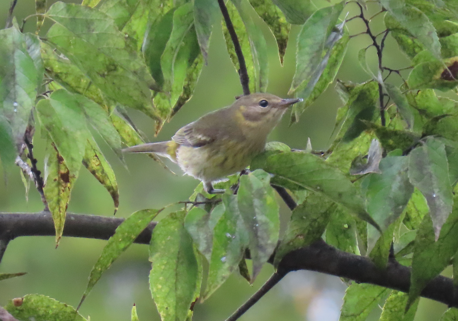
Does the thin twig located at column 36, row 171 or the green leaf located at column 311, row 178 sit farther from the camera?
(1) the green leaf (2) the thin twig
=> (2)
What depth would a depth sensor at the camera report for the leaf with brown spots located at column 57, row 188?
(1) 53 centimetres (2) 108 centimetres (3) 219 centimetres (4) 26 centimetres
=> (1)
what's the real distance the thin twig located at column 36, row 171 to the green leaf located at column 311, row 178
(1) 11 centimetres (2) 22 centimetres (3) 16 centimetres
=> (2)
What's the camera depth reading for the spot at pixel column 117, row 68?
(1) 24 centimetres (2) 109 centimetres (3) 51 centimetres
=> (3)
